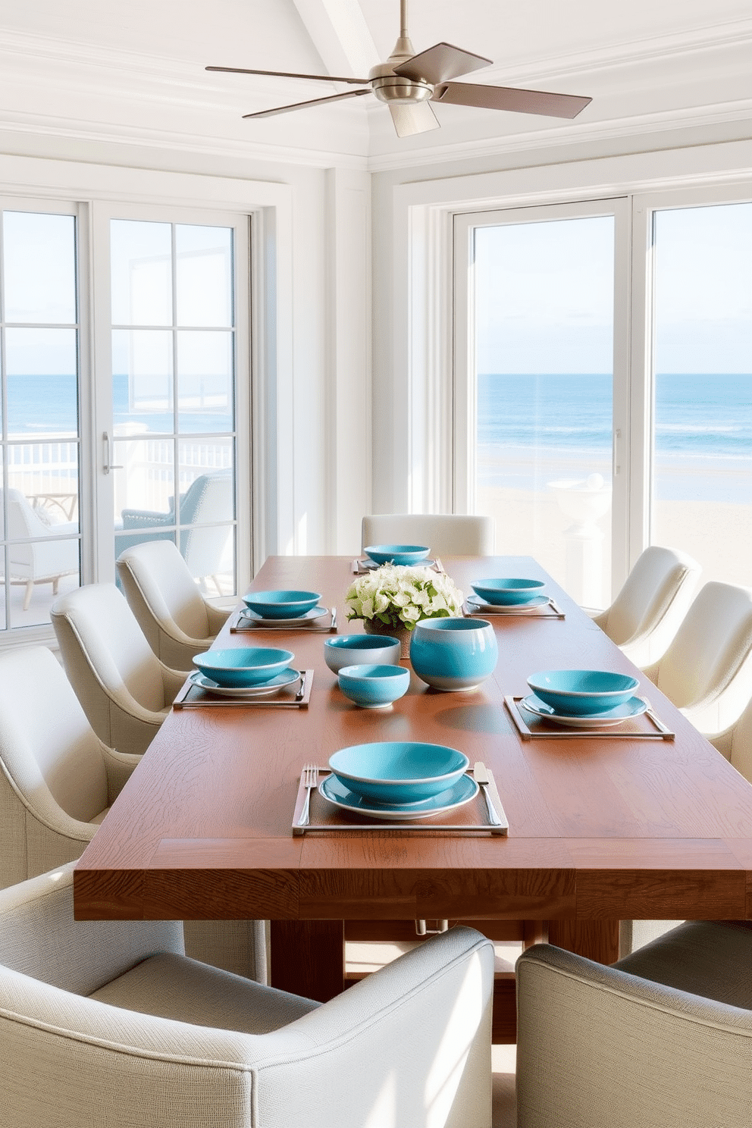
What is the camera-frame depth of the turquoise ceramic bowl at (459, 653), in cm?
204.5
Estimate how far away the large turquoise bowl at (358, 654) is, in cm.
212.1
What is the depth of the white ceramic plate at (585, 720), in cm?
189.1
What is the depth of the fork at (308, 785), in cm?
159.1
